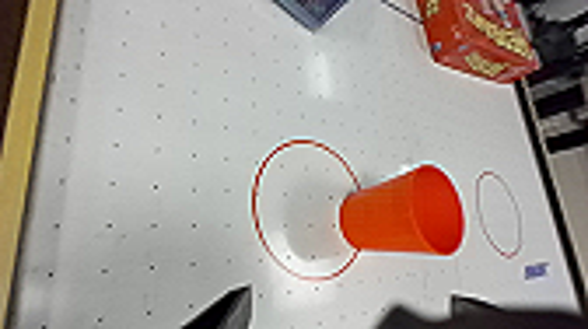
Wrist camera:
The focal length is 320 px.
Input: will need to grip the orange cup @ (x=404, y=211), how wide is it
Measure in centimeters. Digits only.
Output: 5.7
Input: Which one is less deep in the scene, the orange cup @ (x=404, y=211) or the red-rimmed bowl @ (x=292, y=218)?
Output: orange cup
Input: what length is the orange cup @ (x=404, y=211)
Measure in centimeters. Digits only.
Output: 10.0
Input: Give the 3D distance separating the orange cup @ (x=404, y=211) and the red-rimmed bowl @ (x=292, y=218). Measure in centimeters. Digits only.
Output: 9.0
